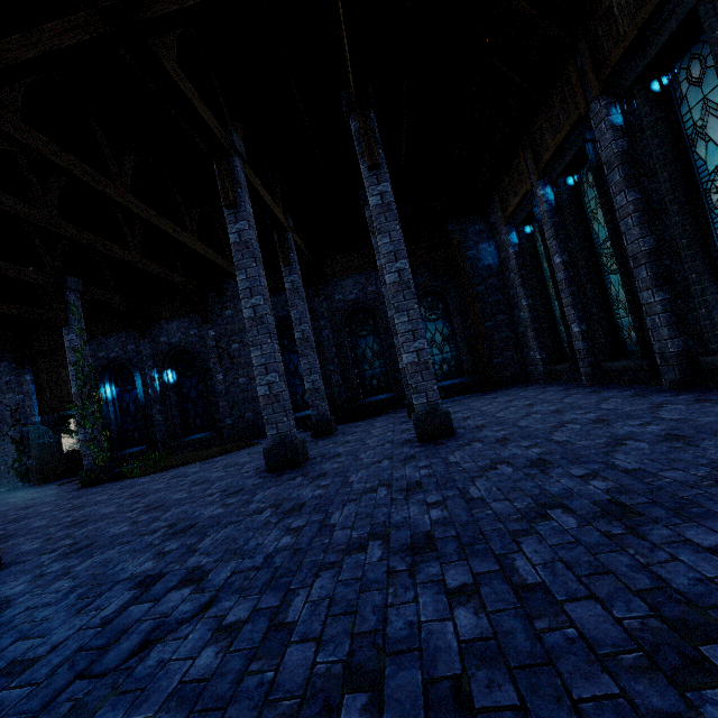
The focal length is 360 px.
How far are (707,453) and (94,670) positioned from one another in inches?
204

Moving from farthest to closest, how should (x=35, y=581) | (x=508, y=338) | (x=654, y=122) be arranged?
(x=508, y=338), (x=654, y=122), (x=35, y=581)

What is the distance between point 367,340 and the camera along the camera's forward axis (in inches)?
603

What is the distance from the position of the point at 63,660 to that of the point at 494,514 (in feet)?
10.8

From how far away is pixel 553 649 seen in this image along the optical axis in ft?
5.32

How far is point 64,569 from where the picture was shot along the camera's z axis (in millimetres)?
4121

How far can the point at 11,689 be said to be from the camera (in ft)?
7.24

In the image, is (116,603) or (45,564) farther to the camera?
(45,564)

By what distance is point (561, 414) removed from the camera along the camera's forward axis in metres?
6.67

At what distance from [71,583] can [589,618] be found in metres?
4.57

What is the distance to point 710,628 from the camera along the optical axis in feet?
5.08

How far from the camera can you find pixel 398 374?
14.7 m

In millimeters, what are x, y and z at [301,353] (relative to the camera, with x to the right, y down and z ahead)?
(-1828, -160, 11359)

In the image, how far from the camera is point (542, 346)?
12516 millimetres

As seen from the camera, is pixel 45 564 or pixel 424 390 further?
pixel 424 390

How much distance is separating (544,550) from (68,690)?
3.02 metres

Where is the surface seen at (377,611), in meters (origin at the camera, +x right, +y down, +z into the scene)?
(0.11, 1.51, 2.15)

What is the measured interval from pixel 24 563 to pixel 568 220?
12.3m

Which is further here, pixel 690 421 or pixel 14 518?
pixel 14 518

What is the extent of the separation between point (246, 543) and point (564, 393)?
8.53m

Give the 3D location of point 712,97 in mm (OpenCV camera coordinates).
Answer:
(5253, -3888, 5328)

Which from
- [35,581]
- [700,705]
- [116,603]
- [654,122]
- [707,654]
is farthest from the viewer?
[654,122]

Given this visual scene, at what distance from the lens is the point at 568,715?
52.1 inches
